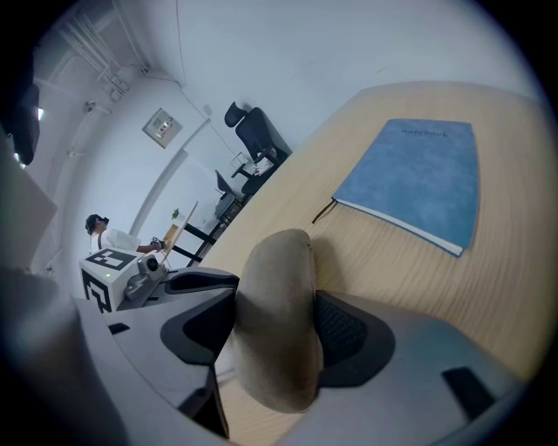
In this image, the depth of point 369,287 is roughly 0.094 m.
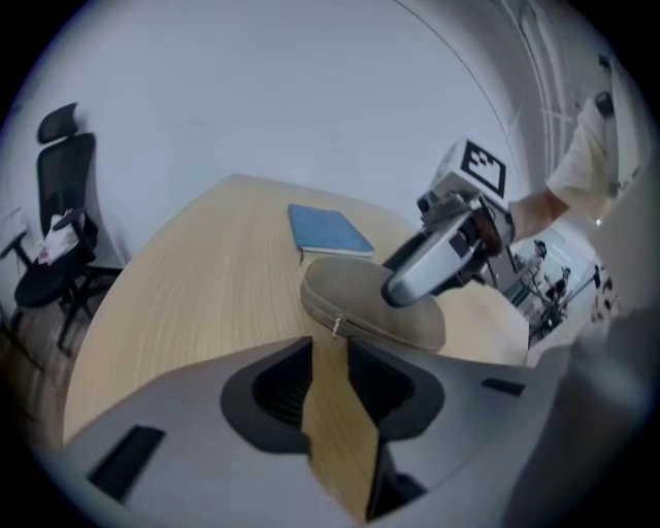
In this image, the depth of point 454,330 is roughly 0.200 m.
